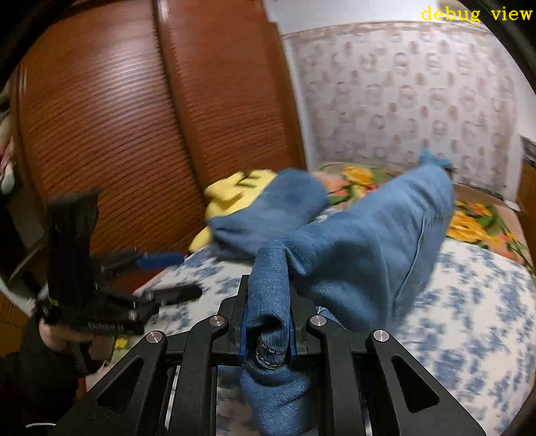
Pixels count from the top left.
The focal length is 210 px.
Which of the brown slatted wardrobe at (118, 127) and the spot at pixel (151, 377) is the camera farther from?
the brown slatted wardrobe at (118, 127)

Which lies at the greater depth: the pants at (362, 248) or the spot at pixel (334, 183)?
the spot at pixel (334, 183)

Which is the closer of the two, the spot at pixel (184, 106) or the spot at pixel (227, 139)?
the spot at pixel (184, 106)

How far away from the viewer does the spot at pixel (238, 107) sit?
35.8 inches

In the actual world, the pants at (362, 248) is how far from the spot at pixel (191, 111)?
35.4 inches

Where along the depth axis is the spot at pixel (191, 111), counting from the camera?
29.3 inches

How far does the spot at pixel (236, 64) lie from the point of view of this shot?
32.0 inches

